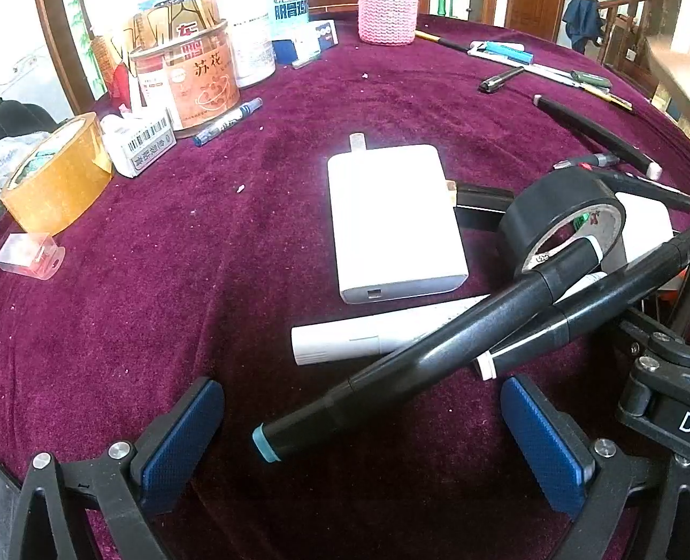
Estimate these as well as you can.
Input: Which is farther from the spot the photo was taken from, the point at column 534, row 491 or the point at column 326, row 22?
Output: the point at column 326, row 22
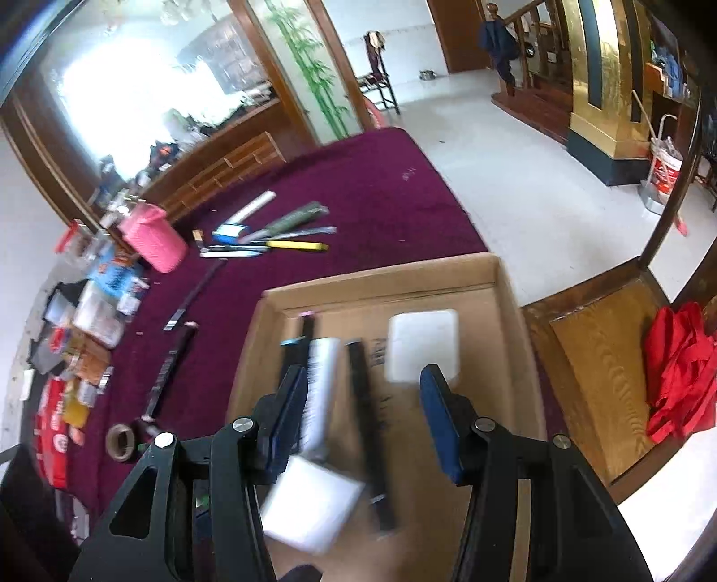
Input: Which is farther from the spot the photo was taken from, the point at column 507, row 400 or the point at column 241, row 100?
Output: the point at column 241, row 100
